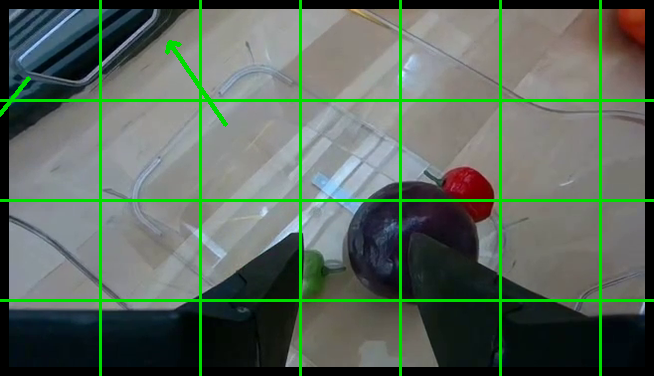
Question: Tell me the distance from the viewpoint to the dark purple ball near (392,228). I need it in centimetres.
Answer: 15.8

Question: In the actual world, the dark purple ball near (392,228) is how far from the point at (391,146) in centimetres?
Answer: 8.6

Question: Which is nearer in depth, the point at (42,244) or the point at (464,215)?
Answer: point at (464,215)

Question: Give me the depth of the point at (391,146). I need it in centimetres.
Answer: 22.7

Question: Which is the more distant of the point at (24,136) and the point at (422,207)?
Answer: point at (24,136)

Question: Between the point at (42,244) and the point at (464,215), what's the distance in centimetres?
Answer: 25.9

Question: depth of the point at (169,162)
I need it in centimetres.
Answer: 22.4

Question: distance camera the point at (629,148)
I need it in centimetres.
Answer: 22.7

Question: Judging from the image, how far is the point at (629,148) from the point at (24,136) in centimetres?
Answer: 43.4

